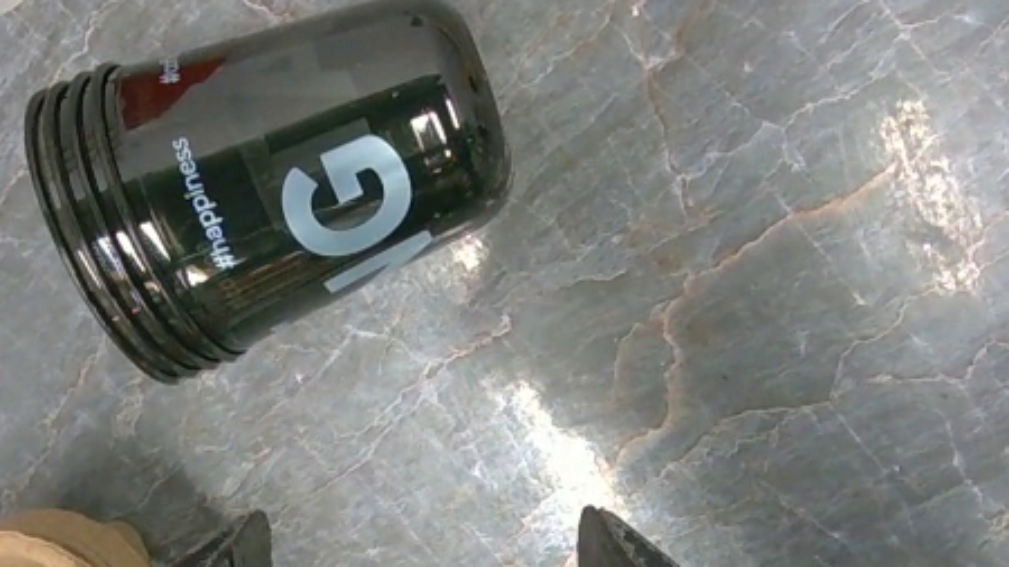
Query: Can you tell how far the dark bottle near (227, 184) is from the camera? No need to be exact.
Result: 21 cm.
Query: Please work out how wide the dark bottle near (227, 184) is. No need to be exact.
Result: 7 cm.
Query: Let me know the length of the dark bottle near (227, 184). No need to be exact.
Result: 12 cm.
